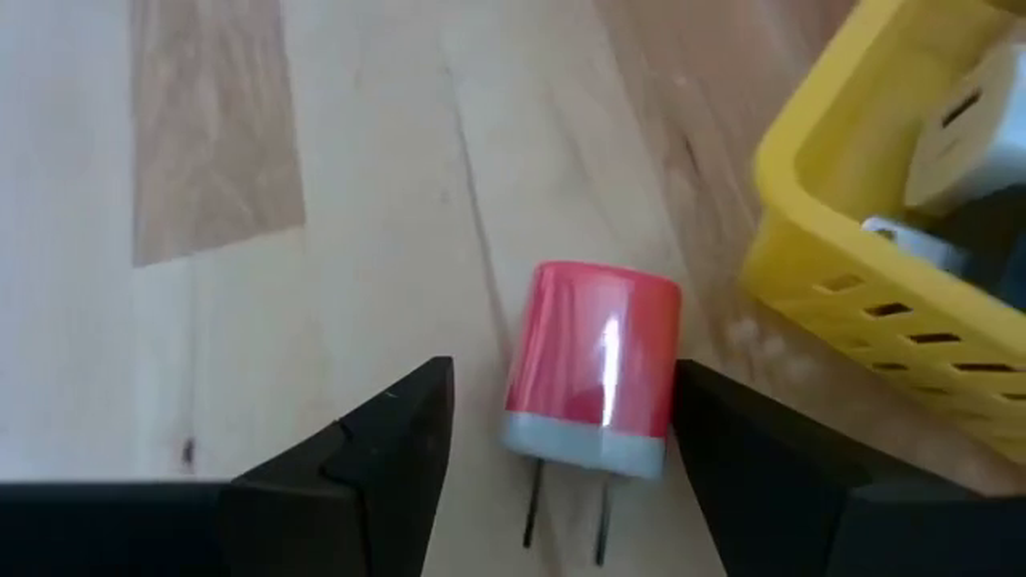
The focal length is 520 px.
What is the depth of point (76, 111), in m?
0.148
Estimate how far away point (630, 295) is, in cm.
9.3
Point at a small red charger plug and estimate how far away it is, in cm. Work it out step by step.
Location: (593, 369)
Edge pixels: (507, 399), (670, 415)
Size in the image = √((670 − 507)² + (415 − 399)²) = 164 px
Physical size ≈ 2.9 cm
Depth = focal length × physical size / size in the image = 520 × 2.9 / 164 = 9.2 cm
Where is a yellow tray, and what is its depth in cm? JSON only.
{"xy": [868, 241], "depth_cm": 6.3}
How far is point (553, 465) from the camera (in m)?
0.110
